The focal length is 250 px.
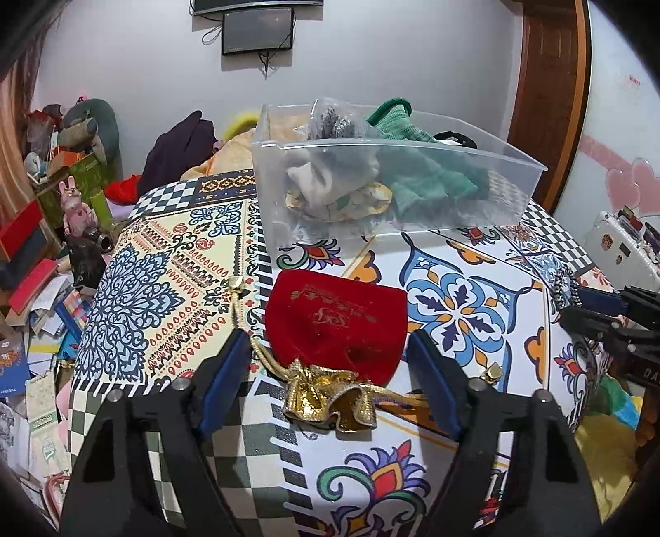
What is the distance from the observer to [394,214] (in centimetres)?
17.6

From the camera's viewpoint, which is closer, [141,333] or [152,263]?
[141,333]

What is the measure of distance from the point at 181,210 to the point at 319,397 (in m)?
0.22

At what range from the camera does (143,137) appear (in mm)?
1119

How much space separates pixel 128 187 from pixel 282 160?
39.80 inches

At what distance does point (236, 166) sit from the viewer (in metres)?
0.62

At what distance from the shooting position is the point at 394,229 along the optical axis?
0.618ft

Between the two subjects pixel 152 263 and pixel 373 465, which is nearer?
pixel 373 465

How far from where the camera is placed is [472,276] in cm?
16.0

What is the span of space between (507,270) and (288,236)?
17.0 cm

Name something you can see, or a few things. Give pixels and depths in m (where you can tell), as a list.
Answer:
- red velvet pouch (334, 322): 0.107 m
- patterned table cover (173, 264): 0.162 m
- clear plastic bin (388, 174)
- green cloth (421, 165): 0.147 m
- wooden door (549, 95)

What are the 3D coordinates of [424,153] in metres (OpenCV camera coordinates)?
(0.059, -0.071, 0.141)

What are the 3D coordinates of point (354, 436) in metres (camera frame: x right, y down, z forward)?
(0.010, 0.072, 0.090)

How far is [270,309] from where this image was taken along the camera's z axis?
0.412 feet

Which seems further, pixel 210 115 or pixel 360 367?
pixel 210 115

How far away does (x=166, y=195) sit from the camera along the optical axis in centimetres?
24.1

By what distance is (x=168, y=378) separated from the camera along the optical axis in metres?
0.10

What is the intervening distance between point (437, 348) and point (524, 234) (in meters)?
0.21
